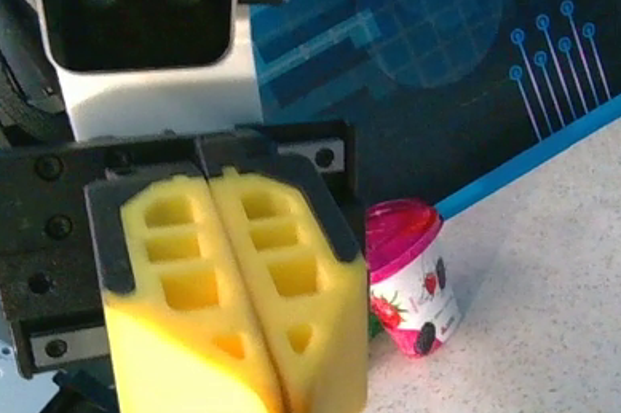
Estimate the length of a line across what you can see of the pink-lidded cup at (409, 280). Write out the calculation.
Real size ≈ 12.9 cm
Opposite edges: (394, 202), (424, 355)
Size in the image = √((424 - 394)² + (355 - 202)²) = 156 px
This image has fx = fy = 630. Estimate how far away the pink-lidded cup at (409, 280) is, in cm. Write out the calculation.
Distance = focal length × real size / size in the image = 630 × 12.9 / 156 = 52.1 cm
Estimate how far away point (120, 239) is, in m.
0.120
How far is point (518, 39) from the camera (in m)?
0.756
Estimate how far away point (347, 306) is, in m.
0.113
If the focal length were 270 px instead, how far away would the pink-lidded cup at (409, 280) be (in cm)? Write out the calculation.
Distance = focal length × real size / size in the image = 270 × 12.9 / 156 = 22.3 cm
